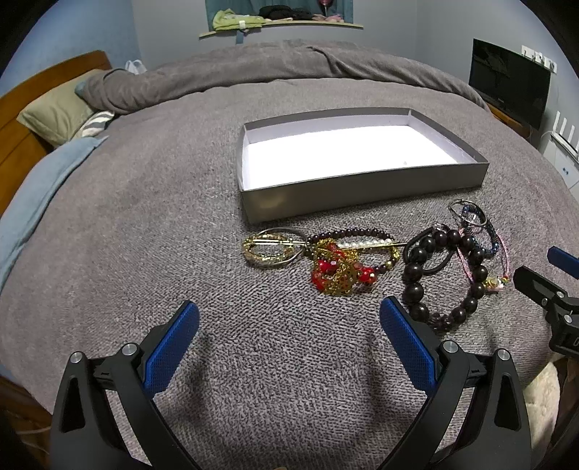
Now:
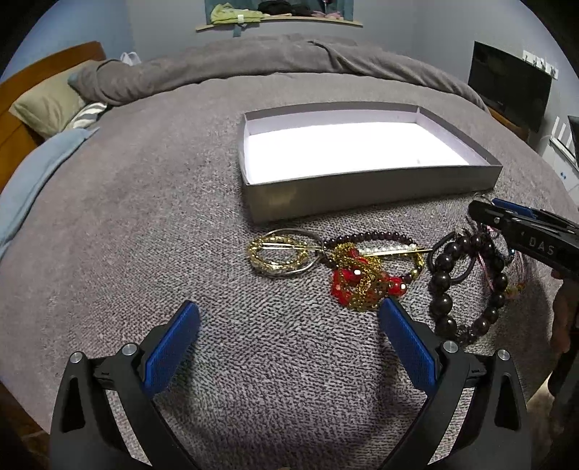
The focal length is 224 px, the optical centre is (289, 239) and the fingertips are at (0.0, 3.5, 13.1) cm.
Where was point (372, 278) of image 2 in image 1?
[345, 268]
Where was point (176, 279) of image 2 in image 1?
[183, 270]
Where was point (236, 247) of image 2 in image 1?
[234, 244]
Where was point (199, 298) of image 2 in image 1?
[202, 284]
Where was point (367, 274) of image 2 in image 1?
[341, 264]
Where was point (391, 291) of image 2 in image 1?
[363, 279]
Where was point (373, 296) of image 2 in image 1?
[345, 283]
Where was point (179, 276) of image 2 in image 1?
[185, 267]
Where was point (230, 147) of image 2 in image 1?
[231, 156]
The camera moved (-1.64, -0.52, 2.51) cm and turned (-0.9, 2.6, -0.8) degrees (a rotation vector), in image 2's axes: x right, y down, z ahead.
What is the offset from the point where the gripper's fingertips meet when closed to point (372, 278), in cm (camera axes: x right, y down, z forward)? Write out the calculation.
In image 1: (345, 268)
Lens distortion: too large to triangulate
Depth by eye: about 11.8 cm
Right of the camera: about 4.6 cm
Down from the camera: about 2.2 cm
Offset = (right, down, depth) - fingertips = (4.6, 2.2, 11.8) - (0.0, 3.5, 13.1) = (4.6, -1.3, -1.3) cm
Between the fingers? maybe
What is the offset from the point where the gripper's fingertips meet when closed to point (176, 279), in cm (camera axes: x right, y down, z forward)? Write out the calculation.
In image 1: (183, 270)
Lens distortion: too large to triangulate
Depth by eye: about 12.9 cm
Right of the camera: about -7.3 cm
Down from the camera: about 2.6 cm
Offset = (right, down, depth) - fingertips = (-7.3, 2.6, 12.9) - (0.0, 3.5, 13.1) = (-7.3, -0.9, -0.2) cm
Between the fingers? no
